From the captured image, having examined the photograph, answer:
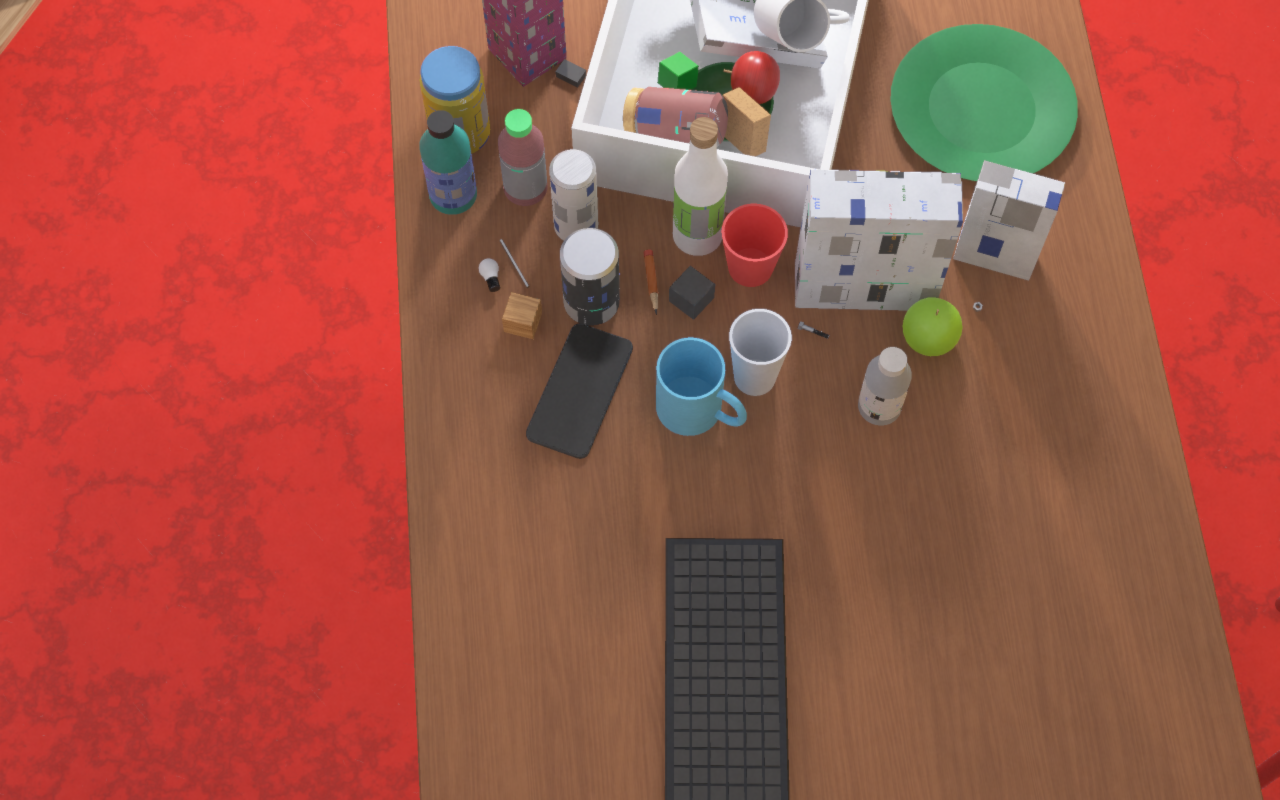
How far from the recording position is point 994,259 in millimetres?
2159

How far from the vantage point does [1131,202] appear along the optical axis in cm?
327.1

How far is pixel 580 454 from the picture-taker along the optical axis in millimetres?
2077

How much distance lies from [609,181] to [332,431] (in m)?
1.05

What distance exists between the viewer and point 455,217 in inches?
87.09

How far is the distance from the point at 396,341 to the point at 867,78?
1153 millimetres

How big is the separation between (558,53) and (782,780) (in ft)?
3.07

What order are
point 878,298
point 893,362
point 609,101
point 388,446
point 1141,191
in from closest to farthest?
point 893,362, point 878,298, point 609,101, point 388,446, point 1141,191

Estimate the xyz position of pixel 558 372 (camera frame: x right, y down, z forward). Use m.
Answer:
(-0.094, -0.032, 2.119)

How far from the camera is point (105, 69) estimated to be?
338.5 centimetres

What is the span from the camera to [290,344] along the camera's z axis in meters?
3.15

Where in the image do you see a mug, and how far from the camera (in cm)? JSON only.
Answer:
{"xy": [796, 22], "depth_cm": 223.8}

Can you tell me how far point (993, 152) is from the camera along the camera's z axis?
2245mm

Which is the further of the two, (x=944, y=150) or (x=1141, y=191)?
(x=1141, y=191)

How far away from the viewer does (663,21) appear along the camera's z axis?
232.5 centimetres

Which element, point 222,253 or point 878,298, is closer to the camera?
point 878,298

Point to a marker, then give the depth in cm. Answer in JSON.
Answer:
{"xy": [651, 277], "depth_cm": 216.6}

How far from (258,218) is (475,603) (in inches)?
56.87

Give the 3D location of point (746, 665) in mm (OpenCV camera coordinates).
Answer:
(114, 284, 1968)
